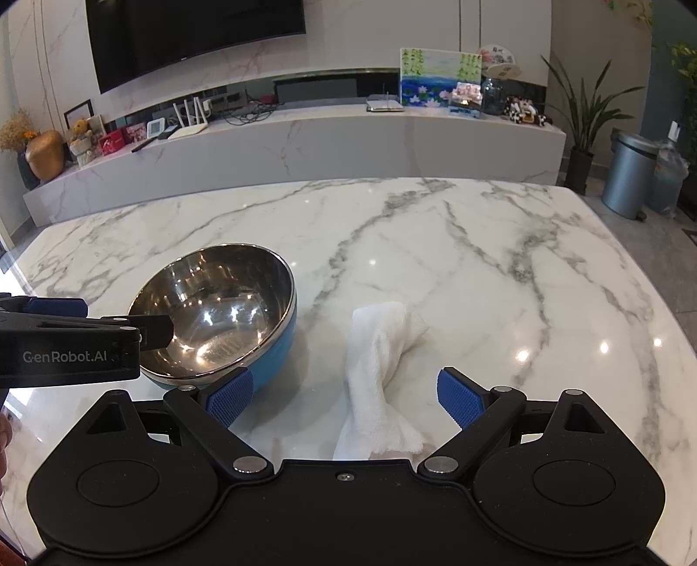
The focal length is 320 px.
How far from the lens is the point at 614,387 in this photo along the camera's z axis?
0.203 m

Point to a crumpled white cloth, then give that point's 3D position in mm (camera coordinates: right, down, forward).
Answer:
(384, 370), at (27, 54, 224)

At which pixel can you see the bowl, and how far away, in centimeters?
(217, 317), 23.9 centimeters

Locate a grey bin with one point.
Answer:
(631, 173)

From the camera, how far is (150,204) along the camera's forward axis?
513 millimetres

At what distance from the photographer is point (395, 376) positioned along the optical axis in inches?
9.48

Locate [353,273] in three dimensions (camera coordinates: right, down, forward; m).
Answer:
(0.007, -0.020, 0.330)

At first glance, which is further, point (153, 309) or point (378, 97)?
point (378, 97)

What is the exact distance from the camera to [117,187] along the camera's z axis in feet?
4.633

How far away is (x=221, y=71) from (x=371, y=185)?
140.1cm

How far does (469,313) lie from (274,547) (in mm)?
274

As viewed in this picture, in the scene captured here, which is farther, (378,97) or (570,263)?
(378,97)

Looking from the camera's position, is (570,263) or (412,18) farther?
(412,18)

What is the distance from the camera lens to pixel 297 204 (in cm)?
44.5

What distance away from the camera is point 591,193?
132.9 centimetres

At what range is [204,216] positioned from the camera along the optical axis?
0.448m

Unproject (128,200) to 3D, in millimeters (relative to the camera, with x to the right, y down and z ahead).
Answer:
(-1208, -517, 1465)

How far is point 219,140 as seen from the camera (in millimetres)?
1290

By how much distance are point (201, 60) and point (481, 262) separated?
66.12 inches

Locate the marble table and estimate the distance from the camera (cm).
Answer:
[479,261], 33.4 cm

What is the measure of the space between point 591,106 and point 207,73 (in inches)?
74.89
